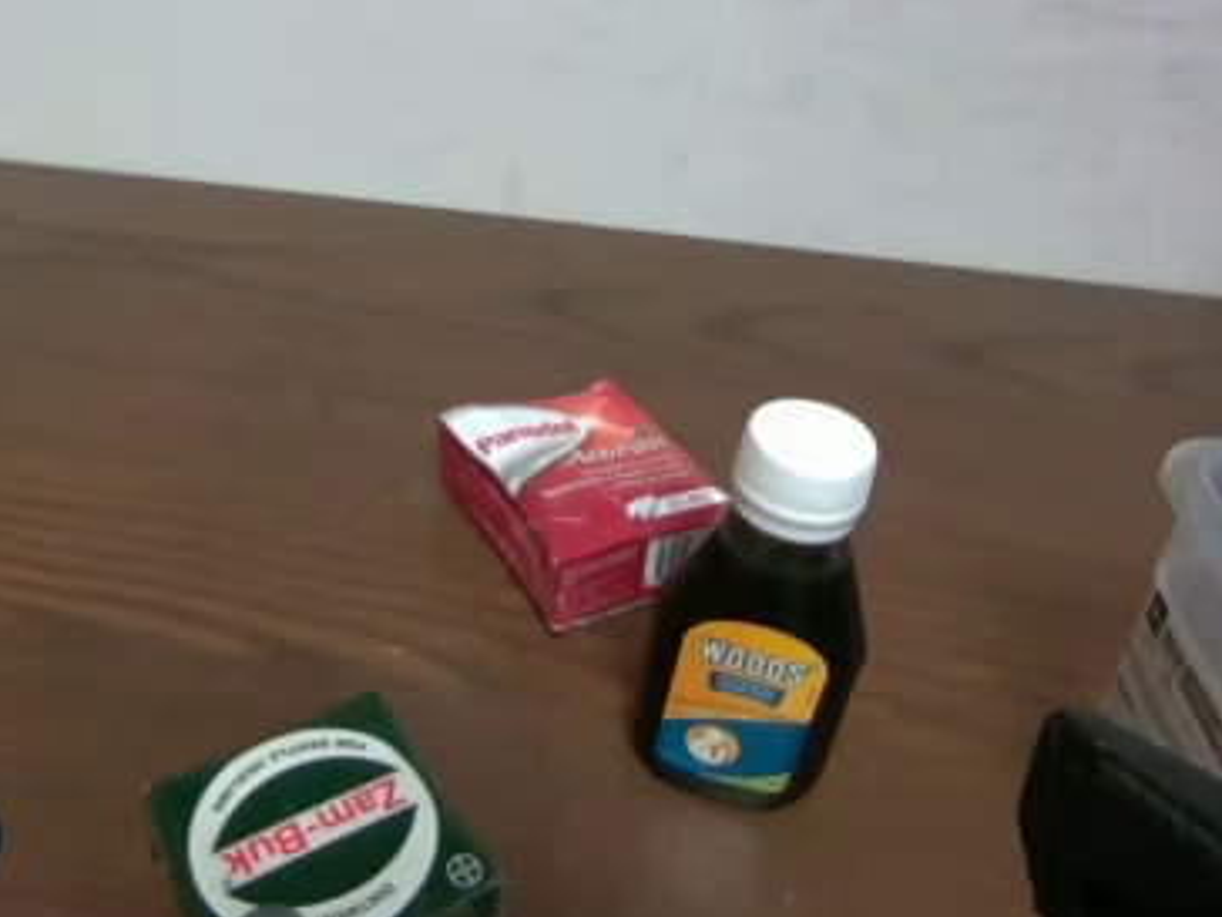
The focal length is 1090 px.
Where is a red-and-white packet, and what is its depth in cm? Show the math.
Location: (575, 482)
Edge pixels: (493, 546), (655, 426)
Size in the image = √((655 − 493)² + (546 − 426)²) = 202 px
Real size ≈ 7.0 cm
Distance = focal length × real size / size in the image = 1090 × 7.0 / 202 = 37.8 cm
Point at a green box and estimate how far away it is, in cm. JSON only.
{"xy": [307, 831], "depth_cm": 24.6}
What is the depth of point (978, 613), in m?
0.363
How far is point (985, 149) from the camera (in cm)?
56.3
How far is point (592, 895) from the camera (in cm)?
26.6
